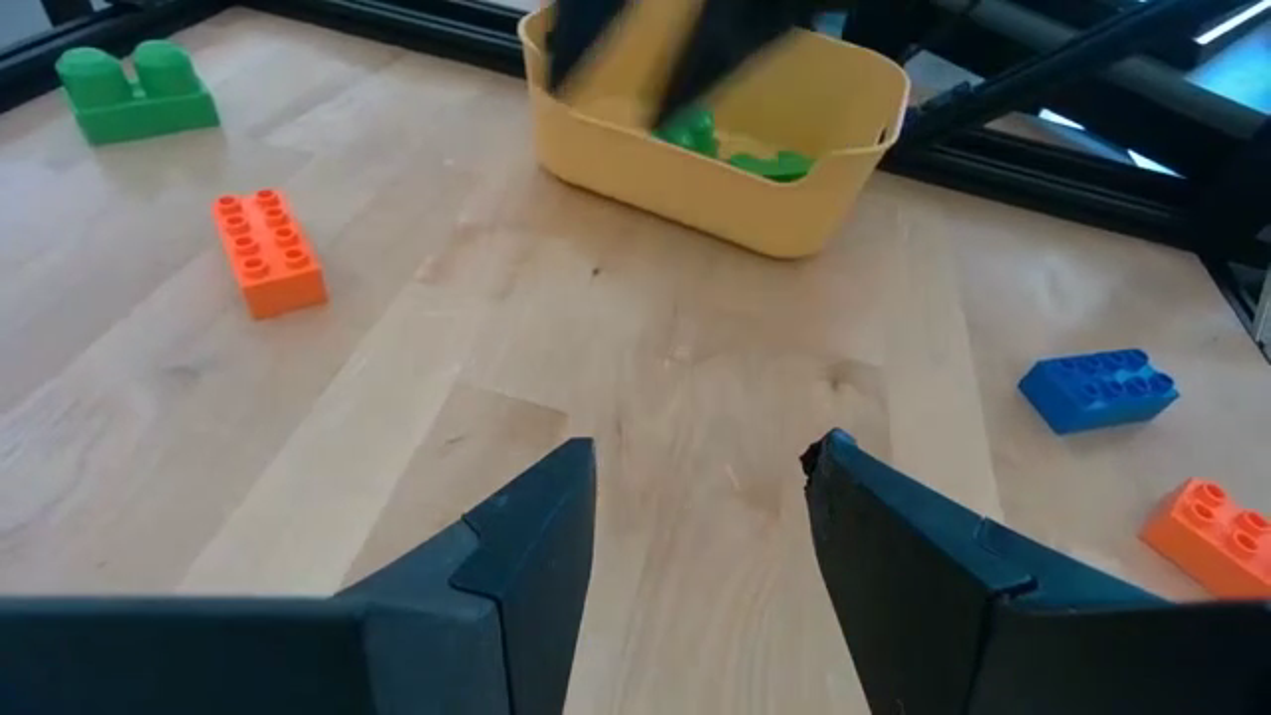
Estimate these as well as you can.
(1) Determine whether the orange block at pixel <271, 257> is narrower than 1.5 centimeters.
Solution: no
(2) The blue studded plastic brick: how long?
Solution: ~7.1 centimeters
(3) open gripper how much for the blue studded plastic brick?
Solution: ~3.6 centimeters
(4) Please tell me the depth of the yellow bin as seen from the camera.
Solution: ~39.1 centimeters
